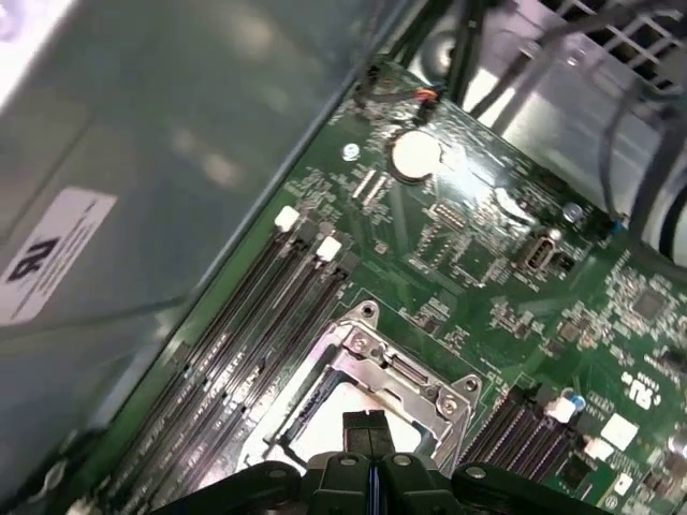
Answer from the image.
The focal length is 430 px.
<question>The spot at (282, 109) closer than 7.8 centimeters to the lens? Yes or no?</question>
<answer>no</answer>
